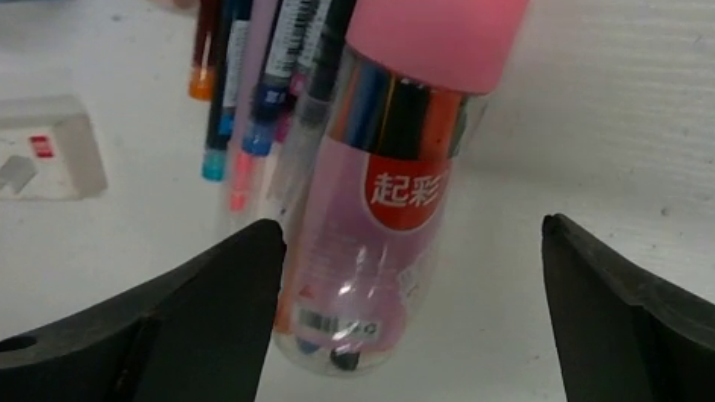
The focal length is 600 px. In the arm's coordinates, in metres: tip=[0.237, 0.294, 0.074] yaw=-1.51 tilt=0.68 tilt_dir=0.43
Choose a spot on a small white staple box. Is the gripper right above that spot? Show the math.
Small white staple box: at (9, 158)
Spot straight below the gripper: (423, 214)
Error right in the image: about -0.163 m
Error up in the image: about 0.001 m
Image right, in the arm's axes = (cos(yaw), sin(yaw)) = (cos(-1.51), sin(-1.51)) = (0.061, -0.998)
Image up, in the arm's axes = (-sin(yaw), cos(yaw)) = (0.998, 0.061)
Move = error right * image right + error up * image up = -0.163 * (0.061, -0.998) + 0.001 * (0.998, 0.061) = (-0.009, 0.163) m
Goal = tip + move = (0.237, 0.294) + (-0.009, 0.163) = (0.228, 0.457) m
Length of the move = sqrt((-0.009)^2 + 0.163^2) = 0.163 m
Lined up (within 0.02 m)? 0.163 >= 0.02, so no
